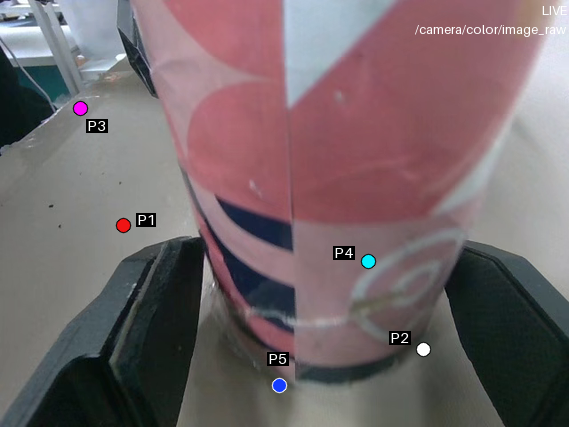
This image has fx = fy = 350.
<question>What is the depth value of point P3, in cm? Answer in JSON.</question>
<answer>{"result_cm": 20.4}</answer>
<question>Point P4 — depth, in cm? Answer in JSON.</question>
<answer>{"result_cm": 5.8}</answer>
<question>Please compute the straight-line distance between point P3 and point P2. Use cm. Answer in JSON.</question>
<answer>{"result_cm": 21.8}</answer>
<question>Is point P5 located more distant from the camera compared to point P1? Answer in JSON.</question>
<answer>{"result": false}</answer>
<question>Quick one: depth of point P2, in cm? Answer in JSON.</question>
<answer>{"result_cm": 8.9}</answer>
